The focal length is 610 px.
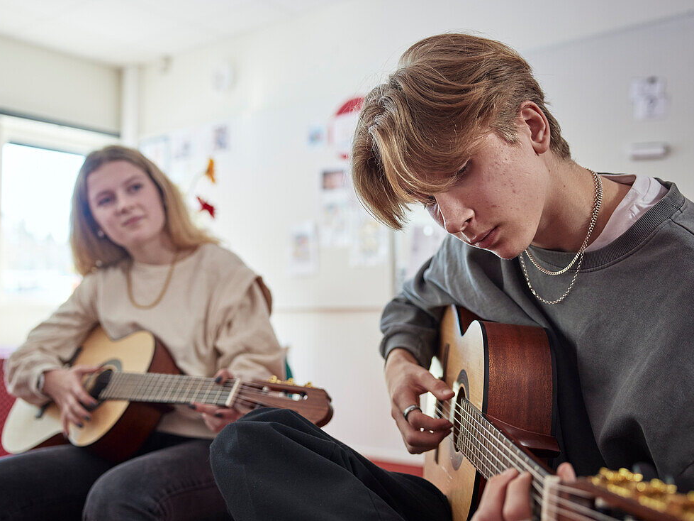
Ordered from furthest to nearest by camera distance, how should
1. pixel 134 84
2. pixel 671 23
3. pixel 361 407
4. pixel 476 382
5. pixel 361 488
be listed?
pixel 134 84, pixel 361 407, pixel 671 23, pixel 476 382, pixel 361 488

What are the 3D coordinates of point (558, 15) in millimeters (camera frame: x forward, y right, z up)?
(2611, 898, 1038)

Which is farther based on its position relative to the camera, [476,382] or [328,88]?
[328,88]

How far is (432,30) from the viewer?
2989 millimetres

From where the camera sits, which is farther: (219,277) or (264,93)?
(264,93)

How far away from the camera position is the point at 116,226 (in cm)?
166

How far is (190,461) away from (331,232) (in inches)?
82.5

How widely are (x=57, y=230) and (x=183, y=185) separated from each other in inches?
33.9

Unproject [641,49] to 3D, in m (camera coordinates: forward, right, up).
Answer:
(2.41, 1.16, 0.83)

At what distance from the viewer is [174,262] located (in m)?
1.69

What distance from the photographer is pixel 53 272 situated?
155 inches

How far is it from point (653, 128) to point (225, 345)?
188cm

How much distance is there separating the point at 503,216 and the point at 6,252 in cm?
361

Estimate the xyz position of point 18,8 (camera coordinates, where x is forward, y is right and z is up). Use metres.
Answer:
(3.39, -1.81, 1.39)

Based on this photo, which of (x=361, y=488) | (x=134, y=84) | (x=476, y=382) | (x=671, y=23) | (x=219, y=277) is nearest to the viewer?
(x=361, y=488)

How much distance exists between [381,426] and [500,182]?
2.38 meters

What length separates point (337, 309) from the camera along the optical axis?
3230 millimetres

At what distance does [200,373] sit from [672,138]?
1.96 metres

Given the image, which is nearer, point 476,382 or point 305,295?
point 476,382

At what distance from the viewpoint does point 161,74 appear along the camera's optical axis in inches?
163

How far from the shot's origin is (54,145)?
3965 millimetres

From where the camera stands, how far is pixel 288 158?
3453 mm

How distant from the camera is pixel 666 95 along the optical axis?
2.36 meters
